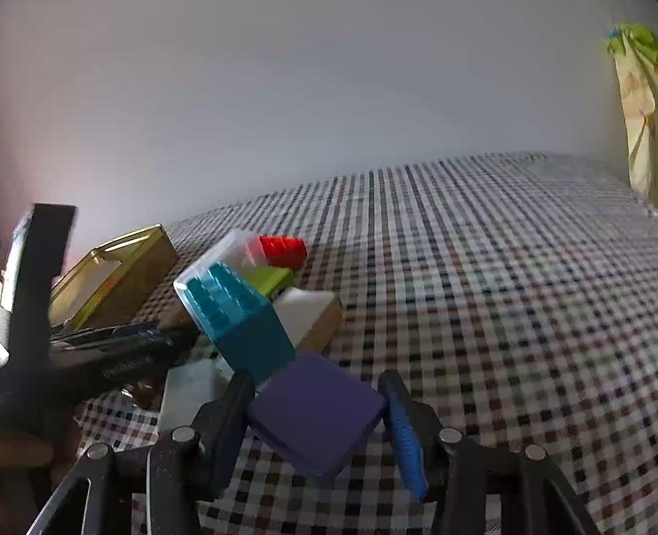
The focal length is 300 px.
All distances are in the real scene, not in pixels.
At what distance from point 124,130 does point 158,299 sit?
35.1cm

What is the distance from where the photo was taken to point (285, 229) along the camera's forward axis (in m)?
0.379

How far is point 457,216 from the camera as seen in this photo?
1.034 feet

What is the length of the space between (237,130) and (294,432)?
45.6 centimetres

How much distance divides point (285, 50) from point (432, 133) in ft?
0.846

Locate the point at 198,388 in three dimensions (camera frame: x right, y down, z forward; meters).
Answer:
(-0.073, 0.067, 0.149)

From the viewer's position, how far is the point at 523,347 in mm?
161

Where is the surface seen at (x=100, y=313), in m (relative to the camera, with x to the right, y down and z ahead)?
(-0.240, 0.042, 0.249)

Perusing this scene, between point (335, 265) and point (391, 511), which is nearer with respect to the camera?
point (391, 511)

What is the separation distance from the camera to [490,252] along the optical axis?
0.826 feet

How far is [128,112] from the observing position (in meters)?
0.400

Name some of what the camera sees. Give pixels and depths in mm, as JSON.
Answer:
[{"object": "flat purple square", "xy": [316, 417], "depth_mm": 99}]

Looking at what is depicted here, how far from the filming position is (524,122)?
0.401 meters

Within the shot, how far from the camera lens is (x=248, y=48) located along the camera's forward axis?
1.165 feet

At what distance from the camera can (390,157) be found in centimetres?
46.0

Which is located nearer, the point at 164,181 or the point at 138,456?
the point at 138,456

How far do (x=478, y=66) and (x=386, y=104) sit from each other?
174 mm

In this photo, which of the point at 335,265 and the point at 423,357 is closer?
the point at 423,357
